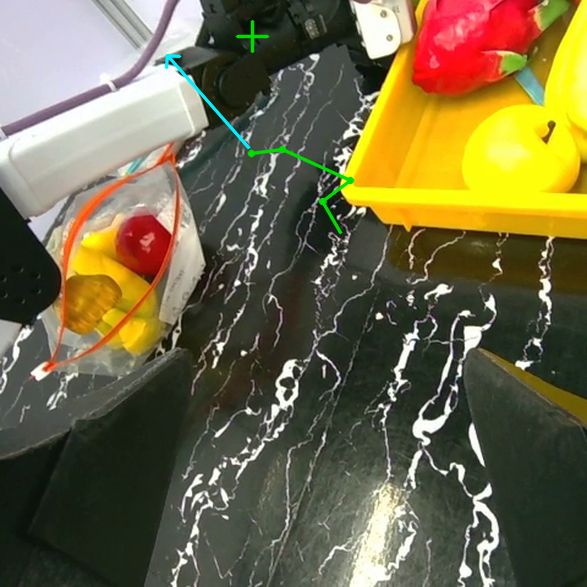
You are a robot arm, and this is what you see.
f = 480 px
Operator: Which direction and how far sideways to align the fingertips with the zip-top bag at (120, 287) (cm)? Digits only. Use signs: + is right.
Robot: -20.5
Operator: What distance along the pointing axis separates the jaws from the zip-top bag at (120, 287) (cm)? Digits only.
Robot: 22.9
